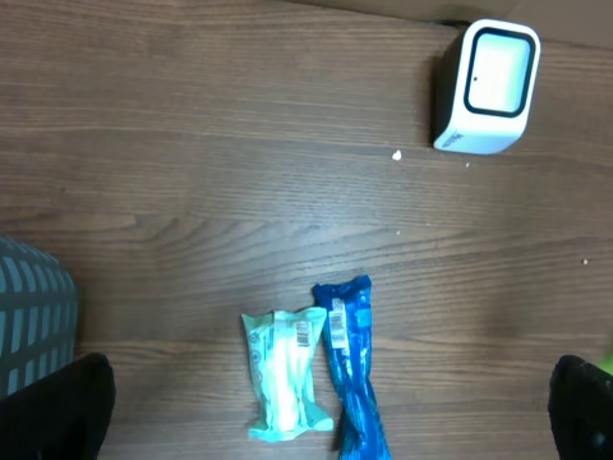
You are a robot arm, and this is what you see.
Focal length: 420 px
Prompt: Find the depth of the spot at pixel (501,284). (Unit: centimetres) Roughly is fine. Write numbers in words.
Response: Forty-eight centimetres.

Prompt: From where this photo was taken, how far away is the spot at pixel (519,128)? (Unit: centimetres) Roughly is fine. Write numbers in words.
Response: Forty-three centimetres.

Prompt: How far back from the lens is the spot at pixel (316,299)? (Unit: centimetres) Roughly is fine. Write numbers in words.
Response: Forty-four centimetres.

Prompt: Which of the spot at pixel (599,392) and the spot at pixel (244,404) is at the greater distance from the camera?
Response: The spot at pixel (244,404).

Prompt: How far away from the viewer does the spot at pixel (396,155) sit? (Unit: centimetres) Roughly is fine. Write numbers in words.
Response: Forty-seven centimetres.

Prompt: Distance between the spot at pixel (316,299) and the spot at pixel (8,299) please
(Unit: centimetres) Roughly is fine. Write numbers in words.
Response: Twenty-seven centimetres.

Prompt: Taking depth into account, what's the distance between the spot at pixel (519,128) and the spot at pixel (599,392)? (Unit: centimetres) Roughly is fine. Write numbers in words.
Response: Forty-three centimetres.

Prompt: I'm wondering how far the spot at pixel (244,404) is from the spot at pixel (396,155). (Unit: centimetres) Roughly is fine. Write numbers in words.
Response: Thirty-two centimetres.

